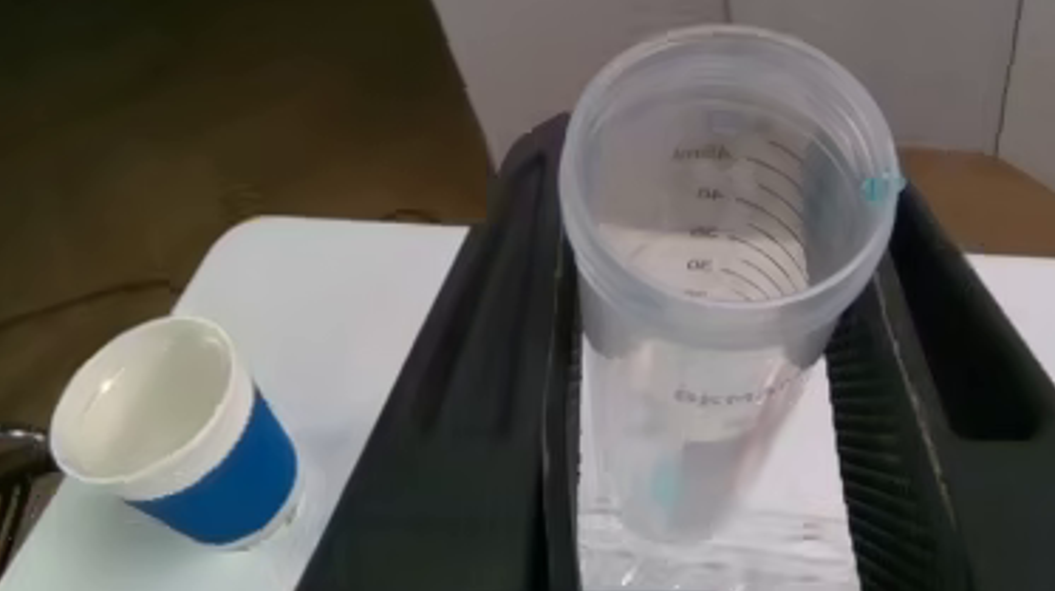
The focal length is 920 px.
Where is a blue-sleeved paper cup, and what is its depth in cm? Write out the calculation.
Pixel: (165, 431)
Endpoints: (108, 342), (233, 548)
Size in pixels = √((233 - 108)² + (548 - 342)²) = 241 px
Physical size ≈ 10.6 cm
Distance from the camera = focal length × physical size / size in pixels = 920 × 10.6 / 241 = 40.5 cm
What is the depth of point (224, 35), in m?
2.140
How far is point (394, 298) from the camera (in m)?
0.503
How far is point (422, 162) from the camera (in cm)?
173.5
